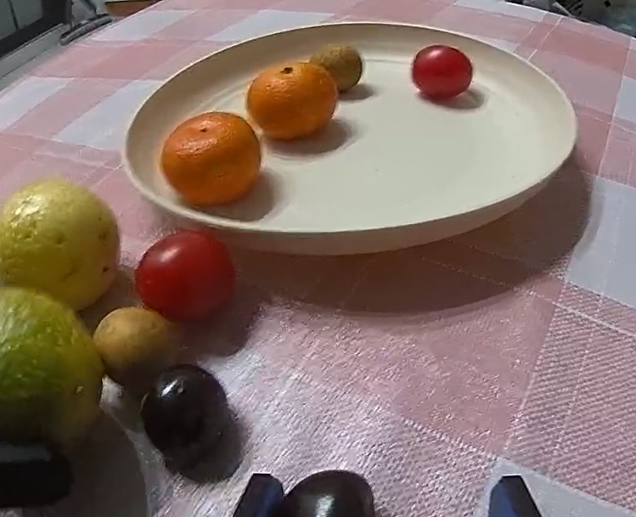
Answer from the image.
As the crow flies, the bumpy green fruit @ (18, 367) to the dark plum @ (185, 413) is four centimetres.
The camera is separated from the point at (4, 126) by thirty-three centimetres.
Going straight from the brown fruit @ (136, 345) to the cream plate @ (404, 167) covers thirteen centimetres.
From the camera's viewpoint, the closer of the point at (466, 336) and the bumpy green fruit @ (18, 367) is the bumpy green fruit @ (18, 367).
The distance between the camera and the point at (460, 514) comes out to eleven centimetres.
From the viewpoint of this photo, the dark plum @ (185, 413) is twelve centimetres away.
